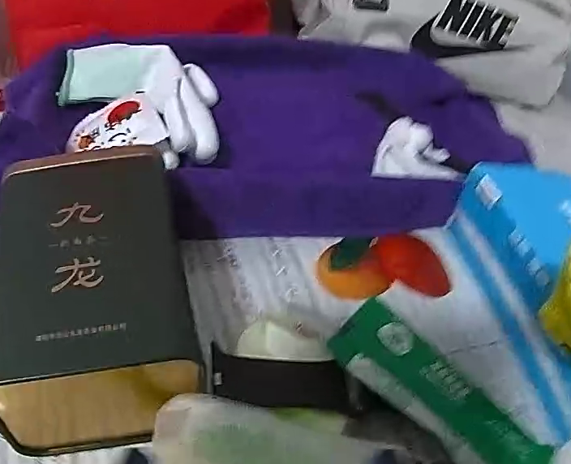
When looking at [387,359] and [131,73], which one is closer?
[387,359]

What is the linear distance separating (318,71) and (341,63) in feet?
0.075

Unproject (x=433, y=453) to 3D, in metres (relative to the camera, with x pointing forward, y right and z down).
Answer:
(0.198, 0.067, 0.096)

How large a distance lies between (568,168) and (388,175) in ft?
0.842

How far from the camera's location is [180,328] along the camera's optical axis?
15.8 centimetres

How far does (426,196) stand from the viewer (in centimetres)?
29.2

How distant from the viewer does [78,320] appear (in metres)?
0.152

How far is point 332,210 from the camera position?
28.0 cm

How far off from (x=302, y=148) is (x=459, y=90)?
156 mm

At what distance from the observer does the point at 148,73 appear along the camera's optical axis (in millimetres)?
341

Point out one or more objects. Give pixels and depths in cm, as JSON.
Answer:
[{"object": "dark green tin", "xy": [83, 288], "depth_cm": 16.2}, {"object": "green pack", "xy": [439, 402], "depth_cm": 20.2}, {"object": "black strap", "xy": [269, 379], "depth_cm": 18.8}, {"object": "purple towel", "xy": [293, 135], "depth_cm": 35.9}, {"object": "Nike bag", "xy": [439, 4], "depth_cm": 43.1}]

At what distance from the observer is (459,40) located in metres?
0.449

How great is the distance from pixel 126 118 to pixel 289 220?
12.1cm

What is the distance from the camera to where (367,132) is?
1.248 ft

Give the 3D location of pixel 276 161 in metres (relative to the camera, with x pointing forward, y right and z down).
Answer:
(0.330, -0.006, -0.047)

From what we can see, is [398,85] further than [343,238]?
Yes

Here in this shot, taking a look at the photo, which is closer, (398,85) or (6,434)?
(6,434)

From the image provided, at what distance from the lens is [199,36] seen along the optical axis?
1.309ft
